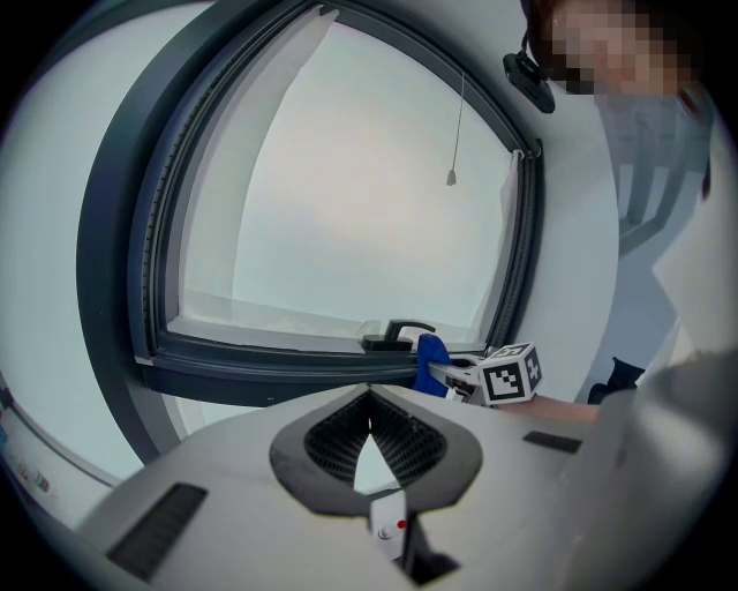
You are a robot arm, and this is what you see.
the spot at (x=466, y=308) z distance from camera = 46.7 centimeters
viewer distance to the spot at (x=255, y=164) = 20.0 centimeters
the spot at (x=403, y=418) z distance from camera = 7.4 centimeters
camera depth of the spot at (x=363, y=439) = 9.4 centimeters
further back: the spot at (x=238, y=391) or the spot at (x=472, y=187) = the spot at (x=472, y=187)
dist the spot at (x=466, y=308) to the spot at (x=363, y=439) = 47.7 centimeters
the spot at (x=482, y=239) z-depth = 42.5 centimeters
